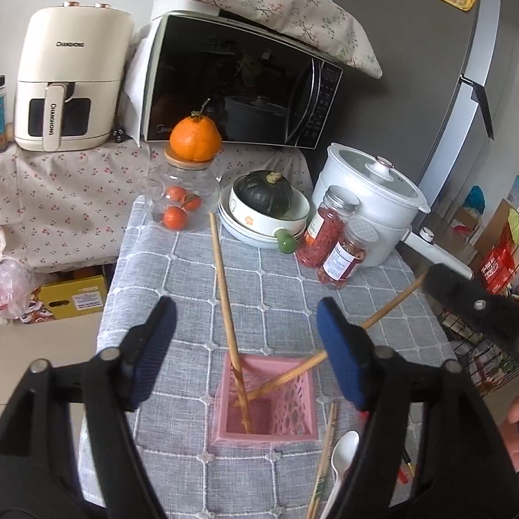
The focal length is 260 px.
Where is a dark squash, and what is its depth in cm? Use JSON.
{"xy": [265, 192], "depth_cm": 43.3}
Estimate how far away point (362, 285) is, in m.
0.46
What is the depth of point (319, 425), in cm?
23.7
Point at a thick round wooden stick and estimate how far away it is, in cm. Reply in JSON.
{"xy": [304, 365], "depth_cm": 19.4}
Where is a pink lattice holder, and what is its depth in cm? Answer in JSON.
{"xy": [283, 414], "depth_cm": 20.8}
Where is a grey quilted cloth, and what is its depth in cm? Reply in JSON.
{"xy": [410, 329], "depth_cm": 38.9}
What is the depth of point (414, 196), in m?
0.42
